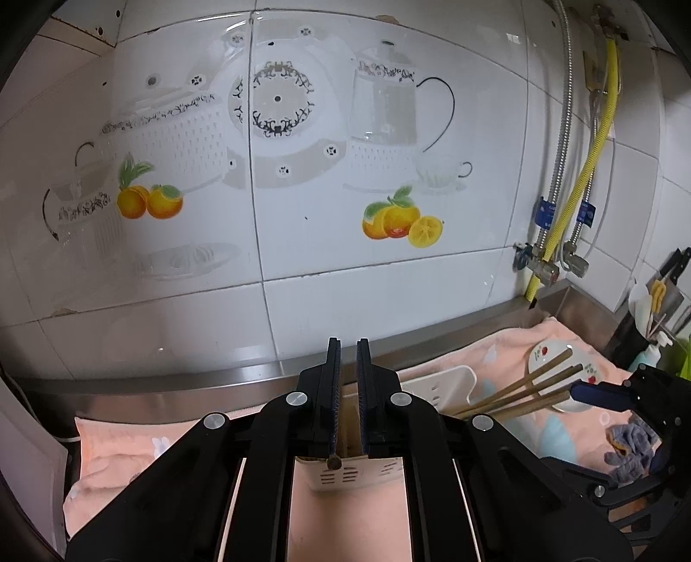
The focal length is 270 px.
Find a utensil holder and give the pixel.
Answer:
(628, 341)

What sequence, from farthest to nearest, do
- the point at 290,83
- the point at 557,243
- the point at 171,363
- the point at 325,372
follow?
the point at 557,243 > the point at 171,363 > the point at 290,83 > the point at 325,372

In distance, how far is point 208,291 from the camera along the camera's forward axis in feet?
0.752

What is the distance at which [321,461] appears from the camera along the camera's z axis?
0.176 m

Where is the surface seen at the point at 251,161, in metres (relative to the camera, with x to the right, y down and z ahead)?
(-0.078, -0.094, 0.188)

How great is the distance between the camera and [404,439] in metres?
0.066

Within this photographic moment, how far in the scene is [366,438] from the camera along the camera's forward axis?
0.223 ft

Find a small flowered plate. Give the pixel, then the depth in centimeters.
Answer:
(555, 350), 41.3 centimeters

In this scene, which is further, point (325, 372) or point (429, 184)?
point (429, 184)

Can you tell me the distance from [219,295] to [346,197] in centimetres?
15.1

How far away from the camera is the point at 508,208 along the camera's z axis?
12.10 inches

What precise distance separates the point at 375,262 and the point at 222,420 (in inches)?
9.11

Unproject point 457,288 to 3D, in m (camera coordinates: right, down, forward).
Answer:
(0.151, 0.013, 0.347)

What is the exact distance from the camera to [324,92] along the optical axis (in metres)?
0.176

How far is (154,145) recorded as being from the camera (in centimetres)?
14.8

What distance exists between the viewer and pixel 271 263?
0.782ft

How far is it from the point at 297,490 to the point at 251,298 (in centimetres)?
24.3

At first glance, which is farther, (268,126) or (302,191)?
(302,191)

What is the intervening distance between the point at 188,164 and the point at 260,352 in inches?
8.36
